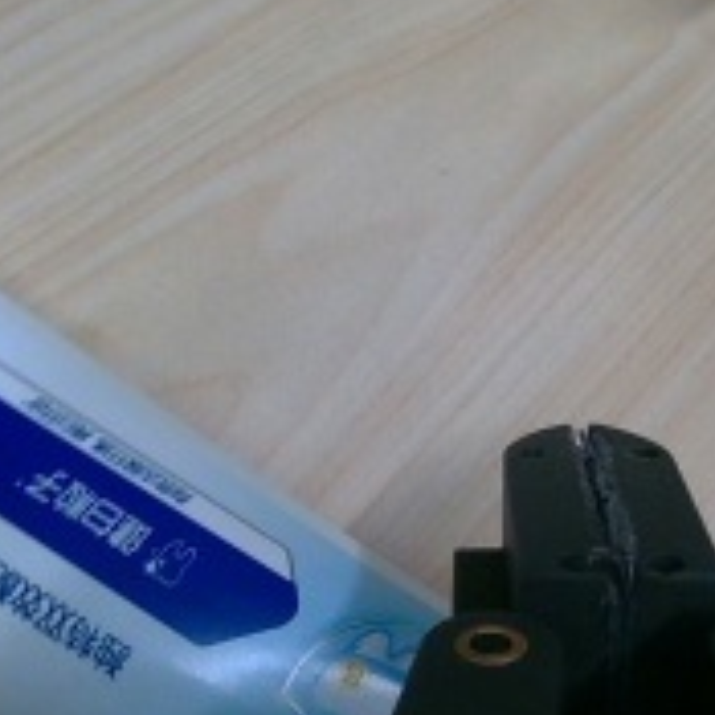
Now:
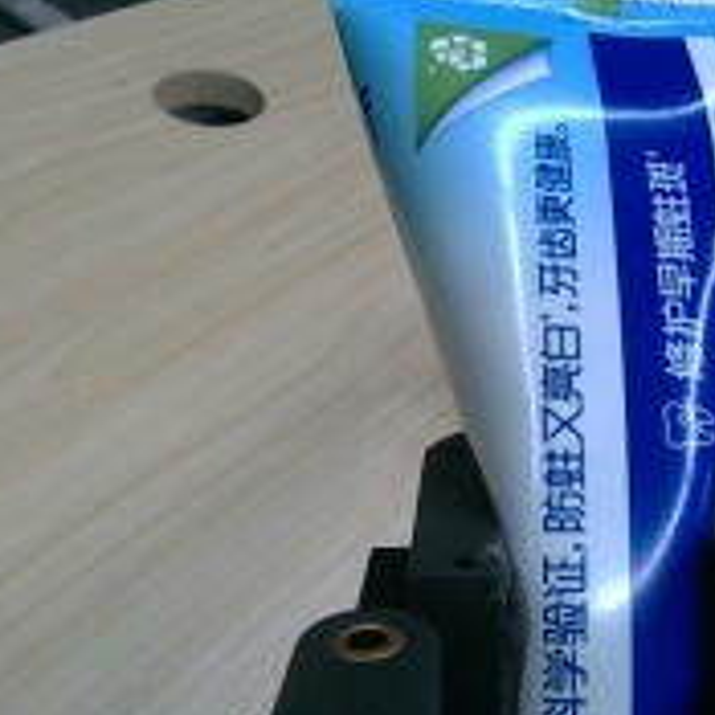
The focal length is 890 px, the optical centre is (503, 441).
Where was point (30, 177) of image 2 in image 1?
out of view
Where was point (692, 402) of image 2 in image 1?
moved
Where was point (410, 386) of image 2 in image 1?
out of view
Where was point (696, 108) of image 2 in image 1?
moved
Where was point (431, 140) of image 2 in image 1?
moved
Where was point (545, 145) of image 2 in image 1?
moved
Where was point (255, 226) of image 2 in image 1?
out of view
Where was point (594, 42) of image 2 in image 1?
moved
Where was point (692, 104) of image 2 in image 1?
moved
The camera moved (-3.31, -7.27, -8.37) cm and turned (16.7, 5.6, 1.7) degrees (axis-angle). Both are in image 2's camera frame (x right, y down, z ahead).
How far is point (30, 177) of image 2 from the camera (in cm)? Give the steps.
Match in image 1: out of view, so can't triangulate
Depth by eye ≈ 34.3 cm
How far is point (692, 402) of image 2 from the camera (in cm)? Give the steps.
Match in image 1: it moved, so can't triangulate
Depth by eye ≈ 8.3 cm
